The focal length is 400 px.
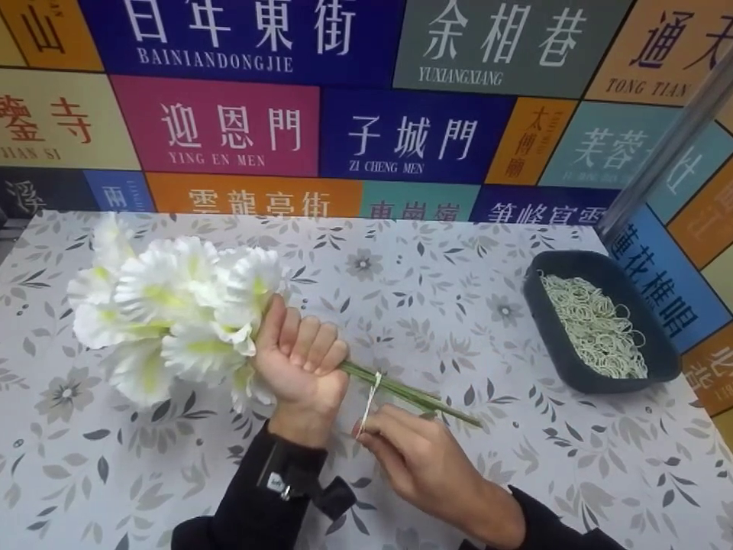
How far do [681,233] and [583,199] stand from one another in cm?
17.2

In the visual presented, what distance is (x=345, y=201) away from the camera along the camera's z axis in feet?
2.494

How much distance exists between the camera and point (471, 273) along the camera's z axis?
0.733m

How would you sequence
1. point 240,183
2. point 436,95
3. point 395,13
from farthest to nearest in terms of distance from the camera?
point 240,183
point 436,95
point 395,13

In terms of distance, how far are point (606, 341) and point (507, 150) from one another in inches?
13.76

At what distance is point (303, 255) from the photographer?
712 mm

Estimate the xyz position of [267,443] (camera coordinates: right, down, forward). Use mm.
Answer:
(-92, 155, 364)

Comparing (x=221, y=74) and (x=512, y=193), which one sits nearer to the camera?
(x=221, y=74)

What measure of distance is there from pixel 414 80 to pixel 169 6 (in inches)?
13.28

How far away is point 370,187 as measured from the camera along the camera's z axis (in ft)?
2.447

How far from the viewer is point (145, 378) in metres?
0.382

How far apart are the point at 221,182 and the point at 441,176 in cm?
39.7

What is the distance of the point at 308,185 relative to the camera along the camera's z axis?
0.731m

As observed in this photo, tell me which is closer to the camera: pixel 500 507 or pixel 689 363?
pixel 500 507

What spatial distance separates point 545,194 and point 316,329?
60.0 centimetres

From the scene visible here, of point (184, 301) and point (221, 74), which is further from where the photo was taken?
point (221, 74)

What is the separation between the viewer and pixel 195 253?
0.400 metres

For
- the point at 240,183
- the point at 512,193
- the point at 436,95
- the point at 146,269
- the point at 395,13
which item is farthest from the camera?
the point at 512,193

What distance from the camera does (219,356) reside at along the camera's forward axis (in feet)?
1.215

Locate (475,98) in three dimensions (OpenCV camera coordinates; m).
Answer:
(0.170, -0.275, 0.641)

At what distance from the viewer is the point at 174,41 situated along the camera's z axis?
533 millimetres

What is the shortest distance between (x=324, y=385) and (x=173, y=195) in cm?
52.6

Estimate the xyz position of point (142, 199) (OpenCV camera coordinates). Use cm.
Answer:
(-40.7, -13.7, 71.6)
